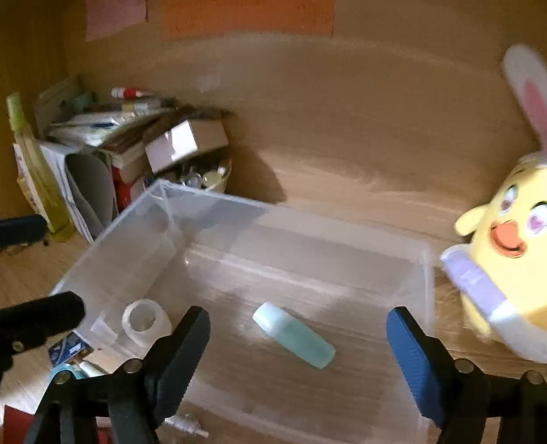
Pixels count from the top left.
Give an estimate of the distance between point (372, 316) and point (507, 320). (Unit: cm) Reply in plain English.
About 12.3 centimetres, straight-line.

How far does point (312, 301) lie from the point of view of this shot? (Unit: cm) Reply in plain English.
I'd estimate 23.9 centimetres.

Depth reading at point (328, 60)? (Unit: cm) Reply in plain English.
It's roughly 23.3 centimetres from the lens.

Along the viewing direction, how far away is point (372, 316)? (Unit: cm) Reply in plain English.
I'd say 22.3 centimetres.

Depth of point (382, 18) from the viewer? (Unit: cm) Reply in plain English.
The camera is 18.5 centimetres from point (382, 18).

What's the depth of point (287, 18) in this frame? (Unit: cm) Reply in plain English.
The depth is 21.7 centimetres.

